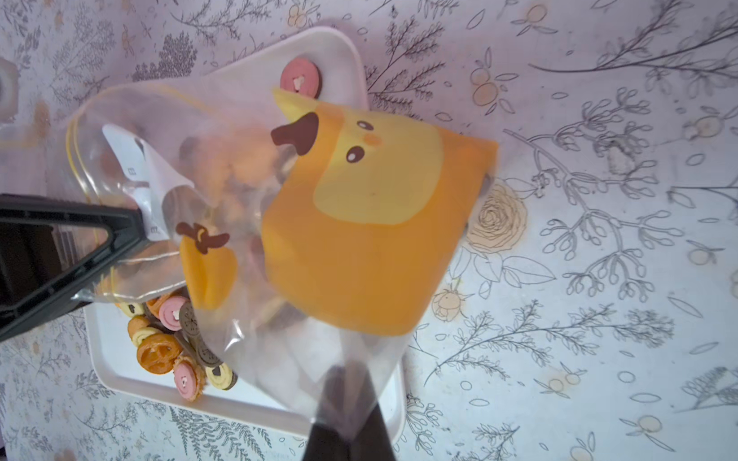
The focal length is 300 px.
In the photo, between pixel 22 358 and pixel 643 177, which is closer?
pixel 643 177

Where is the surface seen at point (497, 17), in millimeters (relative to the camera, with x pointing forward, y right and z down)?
(168, 70, -110)

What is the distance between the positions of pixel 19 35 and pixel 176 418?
1.651 ft

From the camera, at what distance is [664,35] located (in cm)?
14.6

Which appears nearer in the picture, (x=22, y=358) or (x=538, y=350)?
(x=538, y=350)

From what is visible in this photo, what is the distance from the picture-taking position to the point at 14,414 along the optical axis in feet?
1.590

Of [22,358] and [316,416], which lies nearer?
[316,416]

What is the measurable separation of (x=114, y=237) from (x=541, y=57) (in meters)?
0.236

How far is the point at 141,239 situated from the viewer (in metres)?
0.145

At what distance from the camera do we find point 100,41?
0.294 meters

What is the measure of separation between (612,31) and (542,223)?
0.303 feet

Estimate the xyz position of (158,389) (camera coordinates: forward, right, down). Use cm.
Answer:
(31.1, -22.5, 15.6)

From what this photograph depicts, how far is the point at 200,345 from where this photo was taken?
0.837 feet

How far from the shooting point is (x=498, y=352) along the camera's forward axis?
19.0 cm

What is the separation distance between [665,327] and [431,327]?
4.43 inches

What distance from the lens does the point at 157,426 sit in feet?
1.084

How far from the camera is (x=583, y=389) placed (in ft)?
0.580

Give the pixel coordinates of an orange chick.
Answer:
[364,211]
